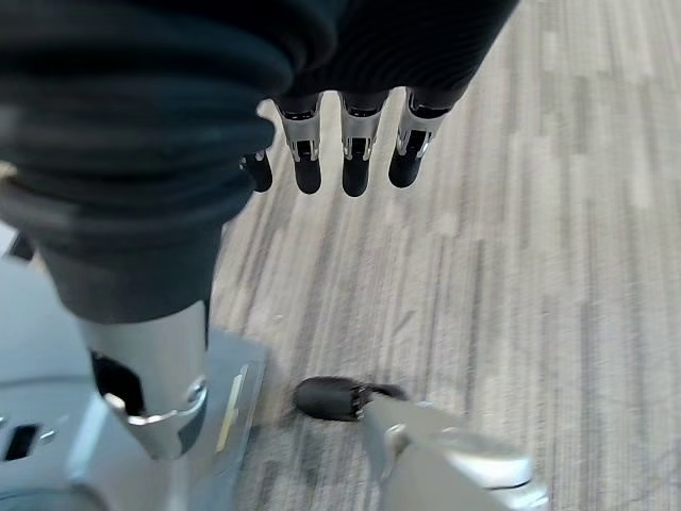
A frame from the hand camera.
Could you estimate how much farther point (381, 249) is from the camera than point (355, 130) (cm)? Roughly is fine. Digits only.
47
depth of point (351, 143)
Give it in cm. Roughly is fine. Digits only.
16
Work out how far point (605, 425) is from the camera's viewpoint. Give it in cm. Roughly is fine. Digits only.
53
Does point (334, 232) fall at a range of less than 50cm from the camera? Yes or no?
no
